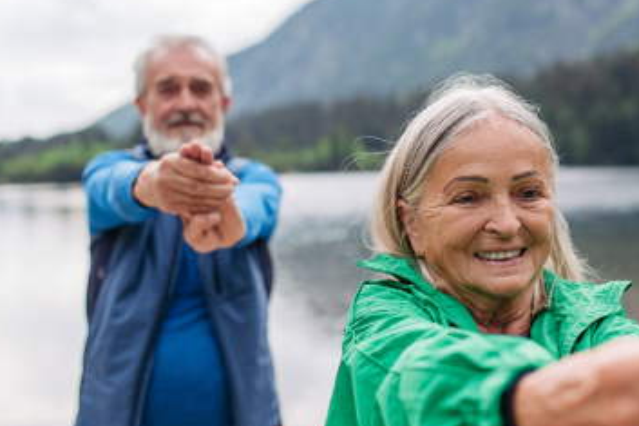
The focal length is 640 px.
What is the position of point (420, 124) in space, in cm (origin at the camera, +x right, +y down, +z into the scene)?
(33, -29, 207)

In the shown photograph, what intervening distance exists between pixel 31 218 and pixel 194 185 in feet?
198

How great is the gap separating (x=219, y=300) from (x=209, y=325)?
174 mm

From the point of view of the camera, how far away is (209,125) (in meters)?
3.94

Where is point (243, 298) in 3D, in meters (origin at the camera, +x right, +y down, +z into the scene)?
(-0.40, 0.46, 3.57)

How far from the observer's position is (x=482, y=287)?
1957 mm

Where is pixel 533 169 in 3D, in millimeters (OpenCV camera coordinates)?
(674, -137, 1950)

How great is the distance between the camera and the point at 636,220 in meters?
35.4

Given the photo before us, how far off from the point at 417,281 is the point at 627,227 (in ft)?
114

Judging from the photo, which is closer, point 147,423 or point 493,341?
point 493,341

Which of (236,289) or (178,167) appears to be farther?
(236,289)

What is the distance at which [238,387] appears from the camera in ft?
11.3

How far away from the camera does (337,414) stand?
1.74 m

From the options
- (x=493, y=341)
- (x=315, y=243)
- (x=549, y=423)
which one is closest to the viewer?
(x=549, y=423)

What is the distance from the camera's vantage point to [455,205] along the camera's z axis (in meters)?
1.96

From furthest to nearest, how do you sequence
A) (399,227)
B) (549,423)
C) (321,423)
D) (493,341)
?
(321,423)
(399,227)
(493,341)
(549,423)

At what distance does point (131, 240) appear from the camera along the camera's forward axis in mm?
3527

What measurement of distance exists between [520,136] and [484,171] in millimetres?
169

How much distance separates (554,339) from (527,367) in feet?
3.10

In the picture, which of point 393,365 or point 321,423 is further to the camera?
point 321,423

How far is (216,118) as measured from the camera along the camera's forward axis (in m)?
4.02

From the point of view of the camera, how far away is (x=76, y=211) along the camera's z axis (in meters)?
65.0

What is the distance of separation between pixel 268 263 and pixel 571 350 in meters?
2.32
